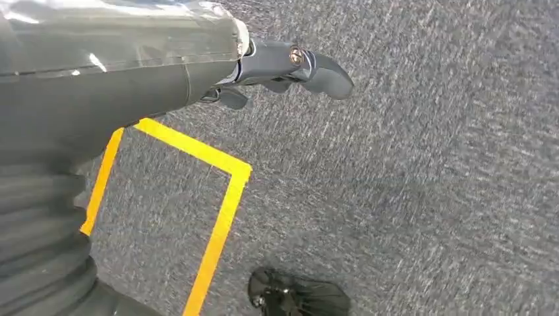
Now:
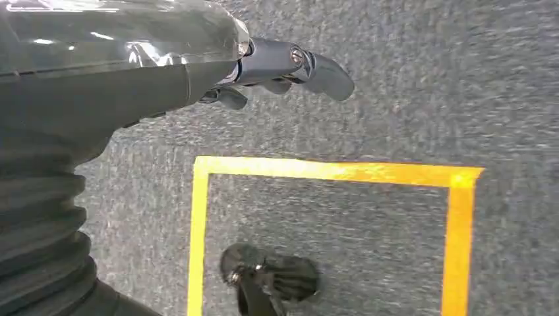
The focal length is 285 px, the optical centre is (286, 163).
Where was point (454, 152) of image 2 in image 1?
[468, 158]
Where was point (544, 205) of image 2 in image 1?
out of view
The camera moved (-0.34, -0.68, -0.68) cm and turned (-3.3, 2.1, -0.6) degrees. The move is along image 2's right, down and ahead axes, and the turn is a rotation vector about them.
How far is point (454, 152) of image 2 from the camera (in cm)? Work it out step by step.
Match in image 1: (468, 158)
Lens distortion: small
With the camera's turn undone = (468, 158) rotated by (3.3, -2.1, 0.6) degrees = (454, 144)
Shift in y = 144 - 152 = -8 px, too small to triangulate
Depth ≈ 24.9 cm
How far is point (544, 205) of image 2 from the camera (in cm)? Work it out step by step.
Match in image 1: out of view, so can't triangulate
Depth ≈ 23.0 cm
